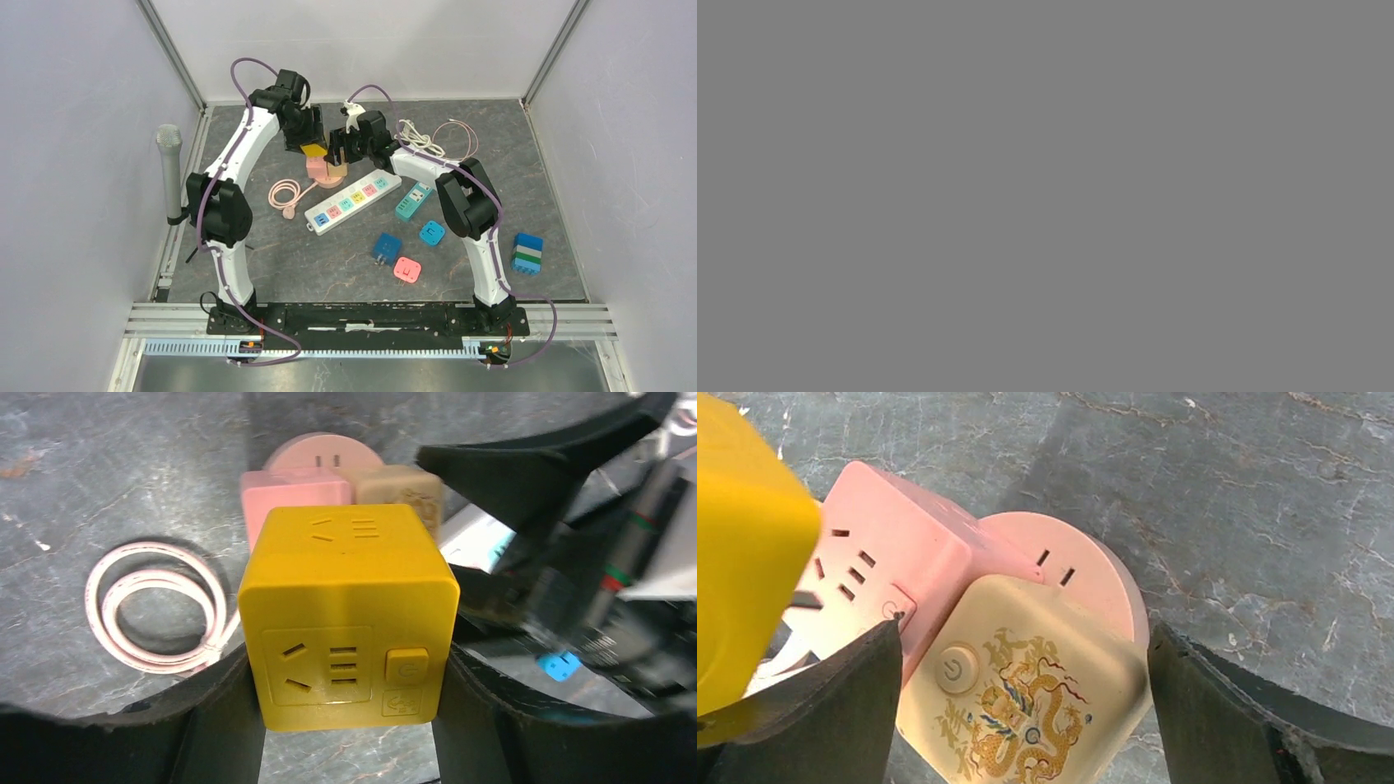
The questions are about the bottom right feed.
Is the beige block at (1024, 733) within a radius of 7 centimetres around the gripper fingertips? Reply YES or NO. YES
